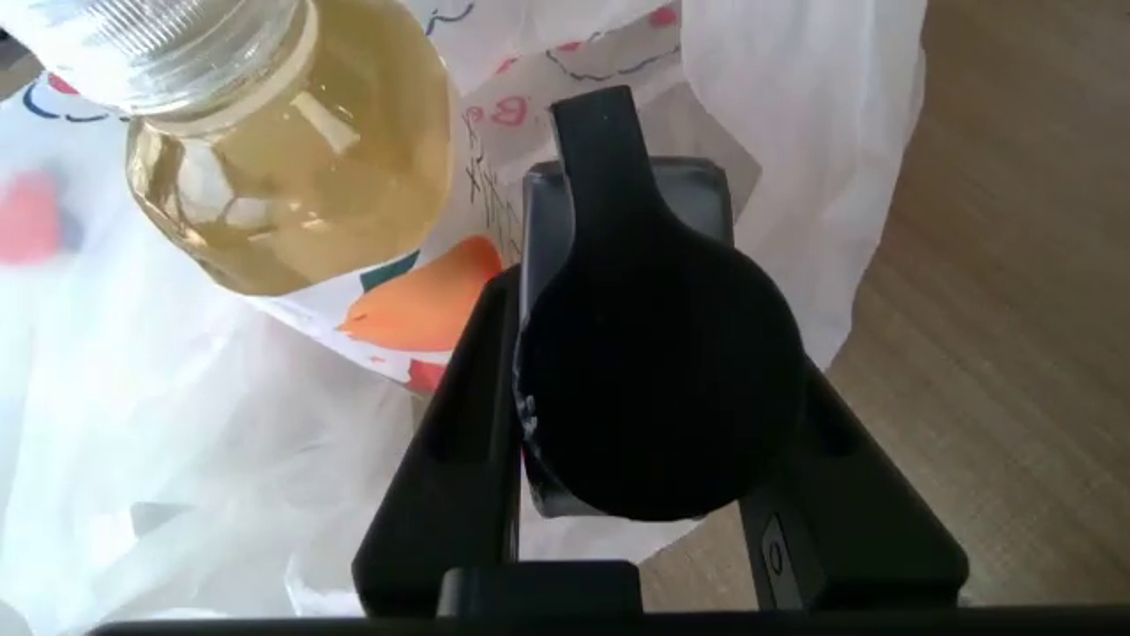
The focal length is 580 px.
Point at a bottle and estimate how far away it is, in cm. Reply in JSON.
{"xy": [308, 170], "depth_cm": 9.3}
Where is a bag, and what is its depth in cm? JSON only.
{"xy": [202, 440], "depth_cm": 18.3}
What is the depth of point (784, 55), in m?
0.197
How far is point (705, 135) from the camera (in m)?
0.235
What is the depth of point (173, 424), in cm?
17.9
